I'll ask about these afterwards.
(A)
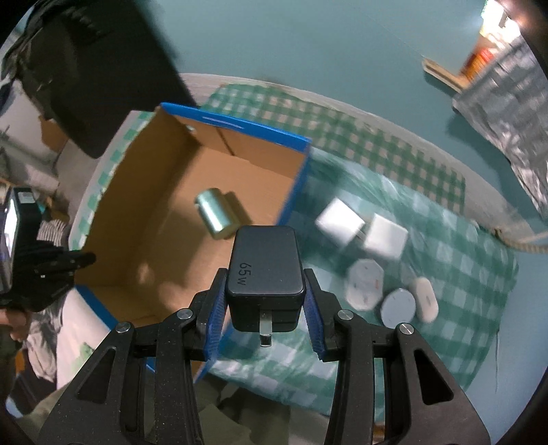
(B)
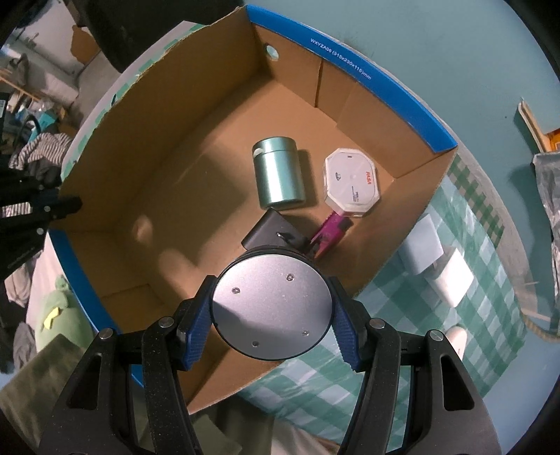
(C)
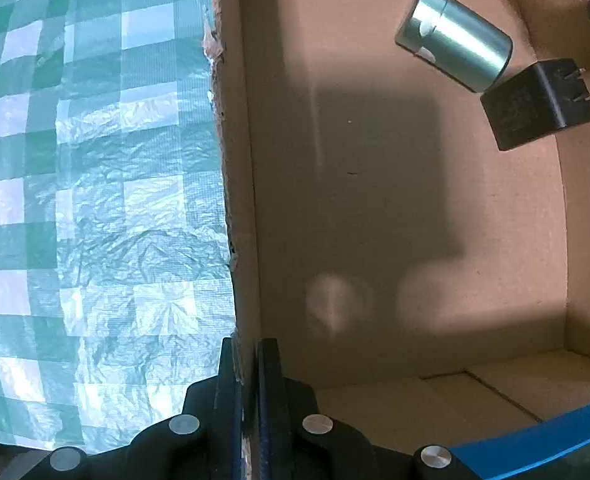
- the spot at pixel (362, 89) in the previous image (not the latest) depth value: 137 millimeters.
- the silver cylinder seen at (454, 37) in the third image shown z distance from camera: 178 millimeters.
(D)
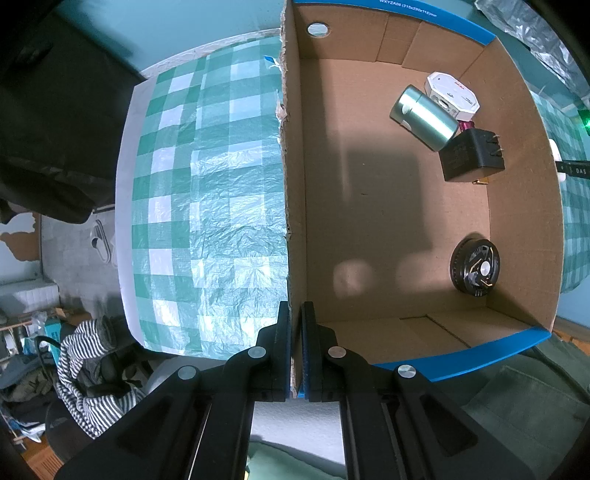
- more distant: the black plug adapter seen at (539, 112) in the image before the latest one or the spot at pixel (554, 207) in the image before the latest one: The spot at pixel (554, 207) in the image before the latest one.
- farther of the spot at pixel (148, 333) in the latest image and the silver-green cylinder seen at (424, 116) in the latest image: The spot at pixel (148, 333) in the latest image.
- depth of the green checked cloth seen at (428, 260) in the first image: 252 millimeters.
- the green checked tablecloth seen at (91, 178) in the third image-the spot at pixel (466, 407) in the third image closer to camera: The spot at pixel (466, 407) in the third image.
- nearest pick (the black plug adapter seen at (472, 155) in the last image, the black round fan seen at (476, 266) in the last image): The black plug adapter.
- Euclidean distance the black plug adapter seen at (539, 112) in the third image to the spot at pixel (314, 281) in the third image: 154 millimeters.
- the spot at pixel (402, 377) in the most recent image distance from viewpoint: 62 millimeters.
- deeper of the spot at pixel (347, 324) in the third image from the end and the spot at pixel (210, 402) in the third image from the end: The spot at pixel (210, 402) in the third image from the end.
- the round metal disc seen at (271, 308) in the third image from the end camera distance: 94 millimeters.
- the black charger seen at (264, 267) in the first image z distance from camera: 103 millimeters.
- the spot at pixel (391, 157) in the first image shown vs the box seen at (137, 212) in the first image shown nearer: The box seen at (137, 212) in the first image shown.
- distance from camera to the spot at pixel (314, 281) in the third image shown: 206 millimeters.
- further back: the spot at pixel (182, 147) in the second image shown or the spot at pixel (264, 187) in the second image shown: The spot at pixel (182, 147) in the second image shown.
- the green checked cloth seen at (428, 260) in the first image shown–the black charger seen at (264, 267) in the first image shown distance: 297 millimeters.
